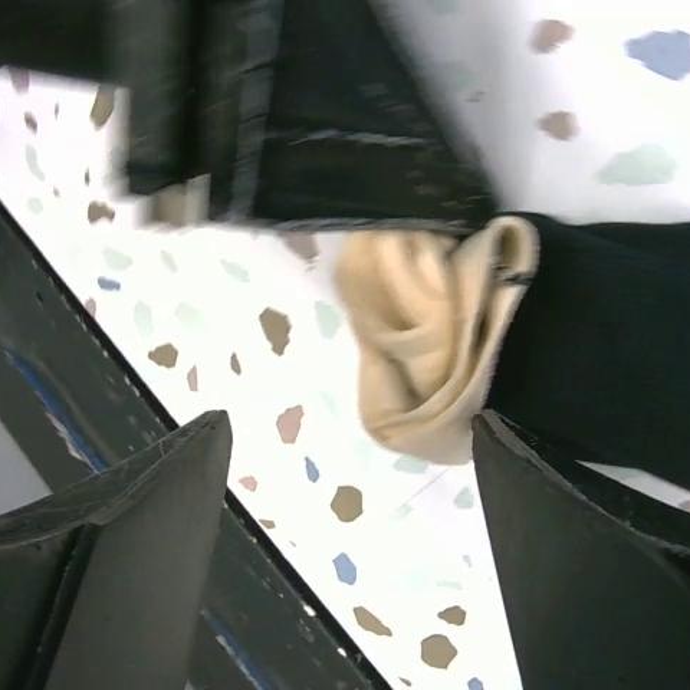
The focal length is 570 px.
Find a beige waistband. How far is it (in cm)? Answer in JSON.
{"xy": [430, 301], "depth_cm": 15.3}
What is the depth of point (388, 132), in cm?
14.2
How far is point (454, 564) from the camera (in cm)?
21.7
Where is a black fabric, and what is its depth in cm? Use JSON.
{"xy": [650, 358], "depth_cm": 15.2}
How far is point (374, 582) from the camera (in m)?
0.239
